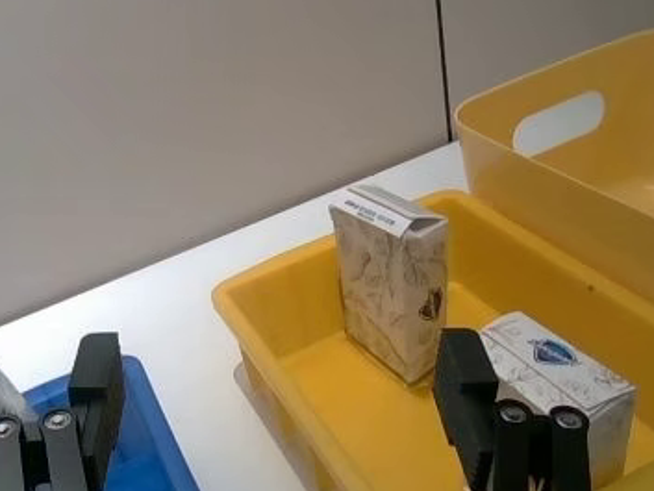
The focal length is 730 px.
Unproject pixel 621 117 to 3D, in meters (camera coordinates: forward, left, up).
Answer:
(0.541, -0.208, 0.090)

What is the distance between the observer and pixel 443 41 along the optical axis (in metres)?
0.63

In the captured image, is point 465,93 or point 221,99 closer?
point 221,99

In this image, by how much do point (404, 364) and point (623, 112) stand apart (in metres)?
0.27

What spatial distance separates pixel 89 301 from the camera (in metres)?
0.53

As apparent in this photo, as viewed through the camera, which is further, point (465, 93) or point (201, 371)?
point (465, 93)

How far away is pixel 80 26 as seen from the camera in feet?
1.50

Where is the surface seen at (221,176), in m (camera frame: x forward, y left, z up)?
(0.569, 0.084, 0.054)

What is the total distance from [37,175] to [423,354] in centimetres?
28.6

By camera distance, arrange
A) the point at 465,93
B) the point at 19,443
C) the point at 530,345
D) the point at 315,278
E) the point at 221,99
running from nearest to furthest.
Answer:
1. the point at 19,443
2. the point at 530,345
3. the point at 315,278
4. the point at 221,99
5. the point at 465,93

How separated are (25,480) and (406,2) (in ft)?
1.72

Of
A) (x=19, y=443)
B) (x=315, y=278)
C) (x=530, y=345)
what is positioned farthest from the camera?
(x=315, y=278)

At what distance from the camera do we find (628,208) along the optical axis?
0.34m

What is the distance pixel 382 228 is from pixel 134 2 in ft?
0.77

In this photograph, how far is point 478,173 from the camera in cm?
44.8

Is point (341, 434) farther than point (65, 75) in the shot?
No

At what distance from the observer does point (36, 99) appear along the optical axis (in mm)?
463

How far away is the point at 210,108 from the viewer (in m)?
0.54

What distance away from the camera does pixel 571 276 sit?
378 millimetres

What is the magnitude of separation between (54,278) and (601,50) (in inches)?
16.54

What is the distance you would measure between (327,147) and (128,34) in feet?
0.65

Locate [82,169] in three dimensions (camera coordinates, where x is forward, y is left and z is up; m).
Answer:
(0.503, 0.173, 0.054)

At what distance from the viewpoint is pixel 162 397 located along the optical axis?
43.5 cm
